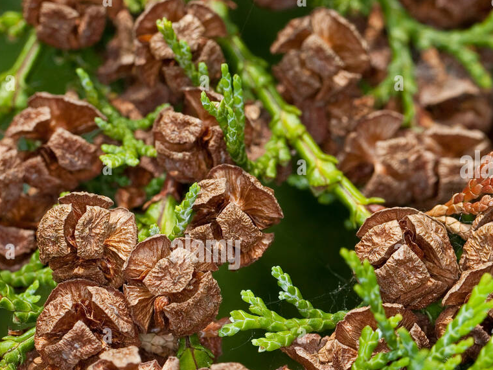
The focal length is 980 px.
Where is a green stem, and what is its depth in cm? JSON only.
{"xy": [297, 132], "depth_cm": 9.9}
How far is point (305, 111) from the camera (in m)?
0.10
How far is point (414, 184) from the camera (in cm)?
9.9
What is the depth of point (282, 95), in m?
0.10
